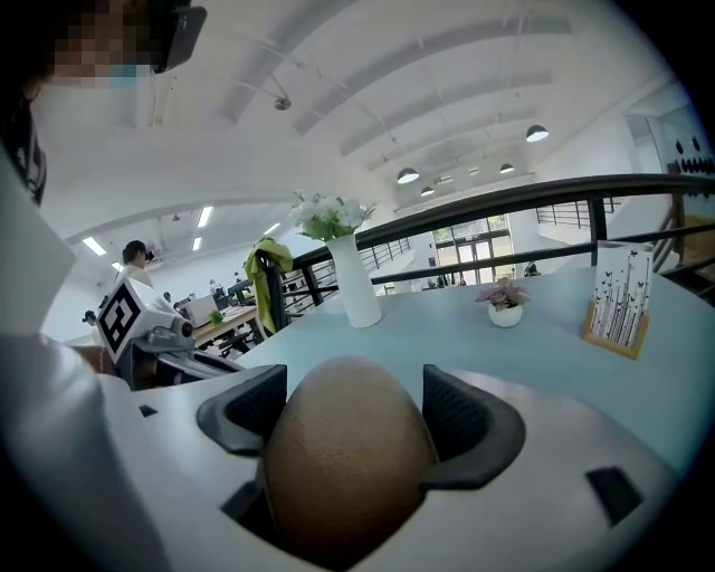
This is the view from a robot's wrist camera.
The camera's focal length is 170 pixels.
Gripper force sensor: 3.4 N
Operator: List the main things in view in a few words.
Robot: Brown egg-shaped object, gripper jaws, flower vase, small potted plant, card in wooden stand, black railing, ceiling lamps, people
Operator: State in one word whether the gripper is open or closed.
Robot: Closed
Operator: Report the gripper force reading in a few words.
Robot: 3.4 N
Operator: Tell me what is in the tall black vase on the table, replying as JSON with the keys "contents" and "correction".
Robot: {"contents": "white flowers with green leaves", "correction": "The tall vase is white, not black."}
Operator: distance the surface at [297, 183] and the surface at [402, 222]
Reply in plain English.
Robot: That's roughly 10.2 feet.
